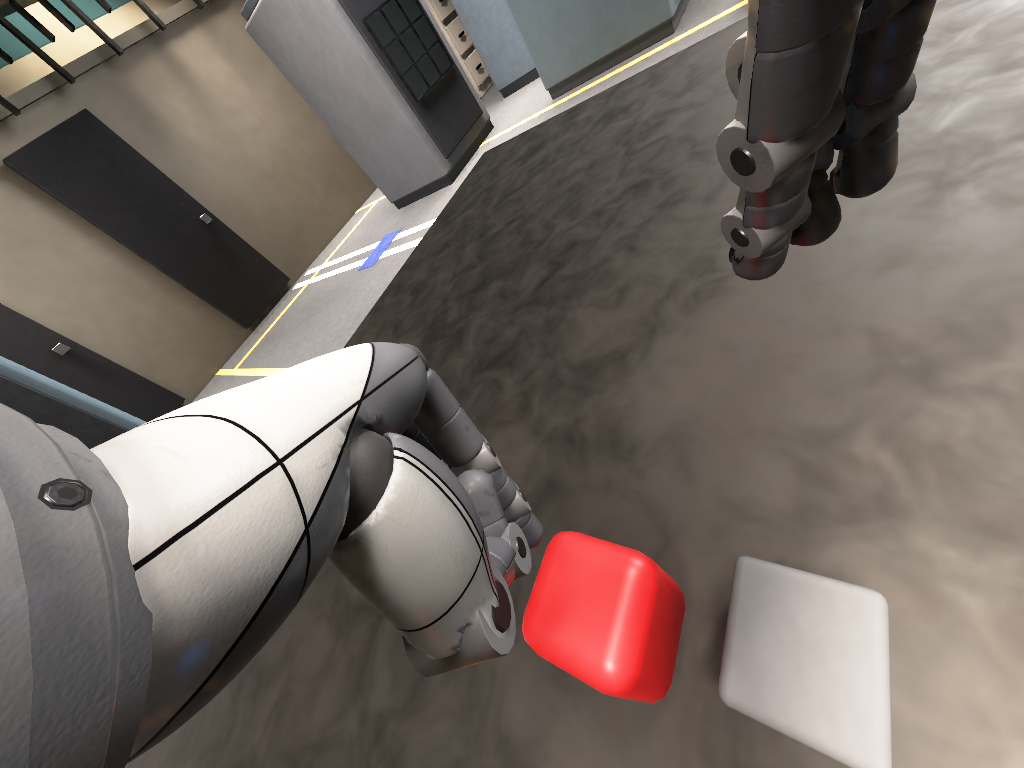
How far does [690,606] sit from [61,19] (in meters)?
7.64

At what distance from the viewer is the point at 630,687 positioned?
0.20 meters

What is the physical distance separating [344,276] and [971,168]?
5.15 meters

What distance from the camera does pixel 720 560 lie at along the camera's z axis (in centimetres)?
27.4

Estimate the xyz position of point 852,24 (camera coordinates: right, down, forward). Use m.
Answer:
(0.055, -0.058, 0.063)

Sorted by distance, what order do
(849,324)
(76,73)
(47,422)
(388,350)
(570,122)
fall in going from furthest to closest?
(76,73)
(47,422)
(570,122)
(849,324)
(388,350)

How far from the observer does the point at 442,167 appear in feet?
14.36

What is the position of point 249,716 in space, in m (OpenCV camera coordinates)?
(-0.285, 0.361, 0.423)

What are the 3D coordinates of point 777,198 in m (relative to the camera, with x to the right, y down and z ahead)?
(0.064, -0.044, 0.093)

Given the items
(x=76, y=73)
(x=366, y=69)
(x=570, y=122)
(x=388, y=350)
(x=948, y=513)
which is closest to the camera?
(x=388, y=350)

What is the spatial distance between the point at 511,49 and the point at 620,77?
247.7 centimetres

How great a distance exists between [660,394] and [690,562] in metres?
0.15

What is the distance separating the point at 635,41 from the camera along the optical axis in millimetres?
3591

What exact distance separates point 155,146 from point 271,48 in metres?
2.29

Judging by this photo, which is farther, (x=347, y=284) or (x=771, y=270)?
(x=347, y=284)

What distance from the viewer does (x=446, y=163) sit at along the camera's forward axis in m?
4.42

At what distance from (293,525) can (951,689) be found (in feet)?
1.02

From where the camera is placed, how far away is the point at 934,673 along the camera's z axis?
0.20 metres

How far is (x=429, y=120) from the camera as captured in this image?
418.5cm

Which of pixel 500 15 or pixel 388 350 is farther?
pixel 500 15

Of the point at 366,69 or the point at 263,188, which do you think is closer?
the point at 366,69

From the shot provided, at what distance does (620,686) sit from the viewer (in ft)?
0.64

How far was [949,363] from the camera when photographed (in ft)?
0.88
